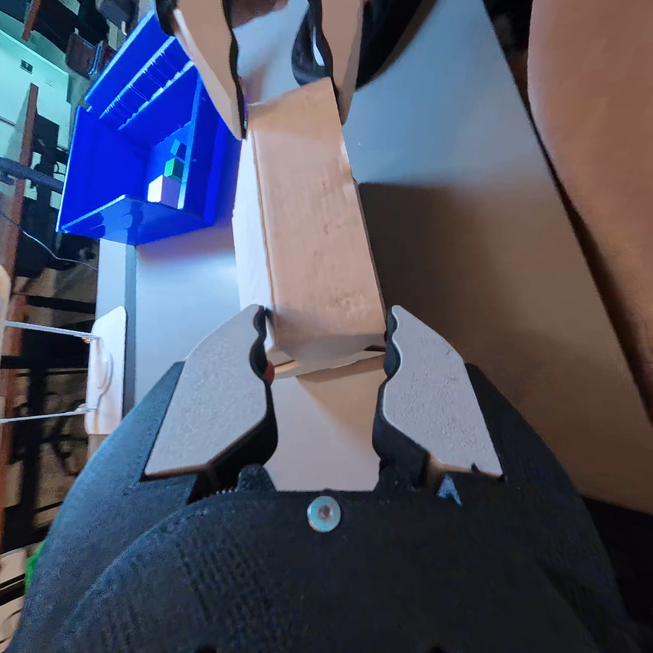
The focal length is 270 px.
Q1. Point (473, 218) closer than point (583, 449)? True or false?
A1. False.

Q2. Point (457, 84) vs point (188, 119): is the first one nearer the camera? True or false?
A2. True.

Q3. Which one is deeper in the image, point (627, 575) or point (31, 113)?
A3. Point (31, 113).

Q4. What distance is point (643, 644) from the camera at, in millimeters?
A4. Approx. 112 mm.

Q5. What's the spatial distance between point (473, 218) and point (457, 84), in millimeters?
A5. Approx. 107 mm.

